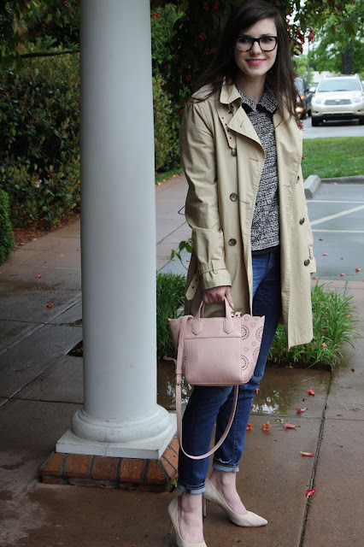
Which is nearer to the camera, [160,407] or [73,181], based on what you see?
[160,407]

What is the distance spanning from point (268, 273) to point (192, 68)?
7.37 feet

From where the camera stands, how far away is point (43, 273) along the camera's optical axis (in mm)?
7176

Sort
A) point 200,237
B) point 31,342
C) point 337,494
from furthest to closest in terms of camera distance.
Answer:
point 31,342
point 337,494
point 200,237

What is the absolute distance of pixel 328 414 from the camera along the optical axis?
3998 millimetres

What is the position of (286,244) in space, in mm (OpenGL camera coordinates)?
(378, 106, -2676)

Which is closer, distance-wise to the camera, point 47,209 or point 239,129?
point 239,129

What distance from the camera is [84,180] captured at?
123 inches

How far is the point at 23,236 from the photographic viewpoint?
29.3 ft

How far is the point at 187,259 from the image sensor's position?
7.64 meters

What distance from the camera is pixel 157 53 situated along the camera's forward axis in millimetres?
13656

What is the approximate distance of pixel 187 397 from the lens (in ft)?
14.2

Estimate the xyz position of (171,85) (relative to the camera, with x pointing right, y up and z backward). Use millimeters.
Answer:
(-68, 1197, -4715)

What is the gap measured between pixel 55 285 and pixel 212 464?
12.6 feet

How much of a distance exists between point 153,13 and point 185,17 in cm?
102

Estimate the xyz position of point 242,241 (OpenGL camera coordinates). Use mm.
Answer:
(210, 112, -2584)

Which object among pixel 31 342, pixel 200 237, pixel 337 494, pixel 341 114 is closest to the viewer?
pixel 200 237

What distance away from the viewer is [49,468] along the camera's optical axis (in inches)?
129

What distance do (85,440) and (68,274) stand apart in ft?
13.0

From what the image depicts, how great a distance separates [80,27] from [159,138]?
10.2 meters

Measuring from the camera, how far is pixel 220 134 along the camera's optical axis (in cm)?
255

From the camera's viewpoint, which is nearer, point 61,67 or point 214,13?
point 214,13

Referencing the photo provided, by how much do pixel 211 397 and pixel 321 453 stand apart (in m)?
1.13
